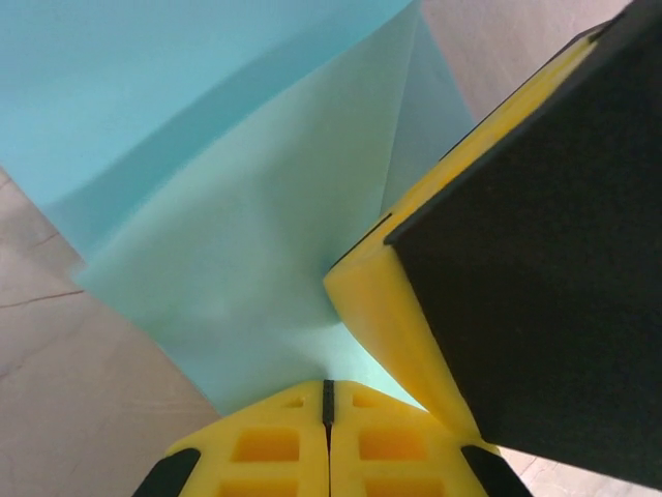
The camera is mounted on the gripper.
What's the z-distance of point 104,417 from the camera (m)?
0.075 m
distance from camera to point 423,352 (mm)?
58 mm
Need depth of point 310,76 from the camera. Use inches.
3.5 in
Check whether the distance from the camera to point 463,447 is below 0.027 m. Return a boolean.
False
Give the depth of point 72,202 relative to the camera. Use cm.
7.1 cm
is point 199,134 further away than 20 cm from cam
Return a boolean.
False
